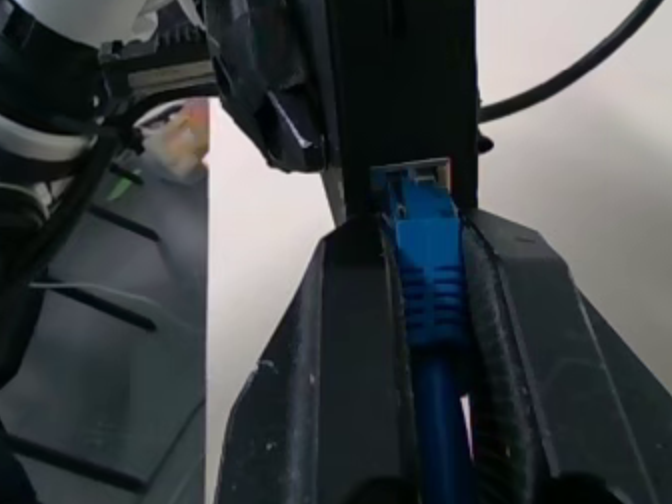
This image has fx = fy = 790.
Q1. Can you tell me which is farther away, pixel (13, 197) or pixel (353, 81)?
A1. pixel (13, 197)

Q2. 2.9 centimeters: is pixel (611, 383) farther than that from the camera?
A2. yes

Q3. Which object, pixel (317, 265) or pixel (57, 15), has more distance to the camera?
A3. pixel (57, 15)

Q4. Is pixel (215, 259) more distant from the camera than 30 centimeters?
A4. yes

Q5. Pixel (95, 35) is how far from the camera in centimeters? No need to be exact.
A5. 25 centimeters

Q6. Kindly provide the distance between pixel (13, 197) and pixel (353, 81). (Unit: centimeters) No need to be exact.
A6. 22 centimeters

